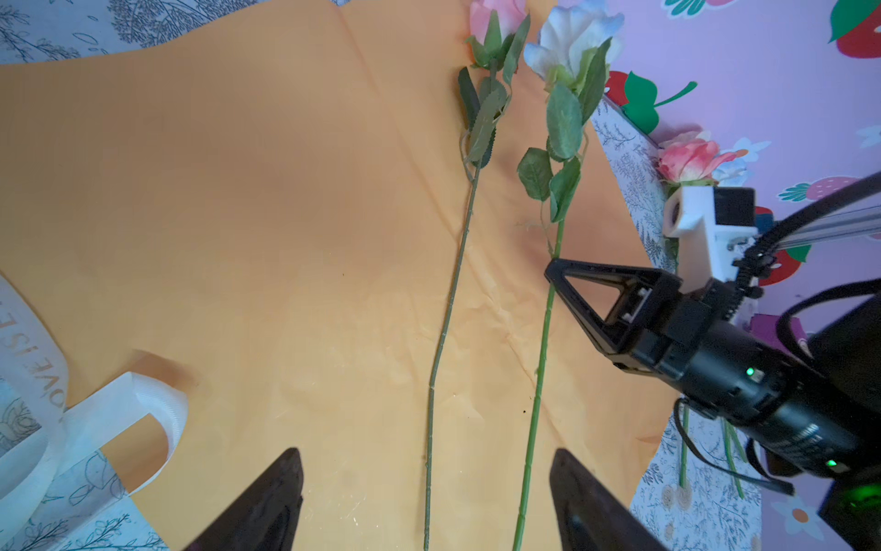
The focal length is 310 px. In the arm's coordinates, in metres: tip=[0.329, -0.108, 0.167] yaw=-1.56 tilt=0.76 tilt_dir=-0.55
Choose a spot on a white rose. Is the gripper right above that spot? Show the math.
White rose: at (569, 36)
Where the gripper would land: (332, 392)
Error right in the image ≈ 0.157 m
Error up in the image ≈ 0.262 m
Image right, in the arm's axes = (cos(yaw), sin(yaw)) = (cos(-1.56), sin(-1.56)) = (0.011, -1.000)
Image up, in the arm's axes = (-sin(yaw), cos(yaw)) = (1.000, 0.011)
Move = error right × image right + error up × image up = 0.157 × (0.011, -1.000) + 0.262 × (1.000, 0.011) = (0.264, -0.154) m
Goal = tip + move = (0.329, -0.108) + (0.264, -0.154) = (0.593, -0.262) m
Length of the move = √(0.264² + (-0.154)²) = 0.306 m
Lined up (within 0.02 m)? 0.306 ≥ 0.02, so no
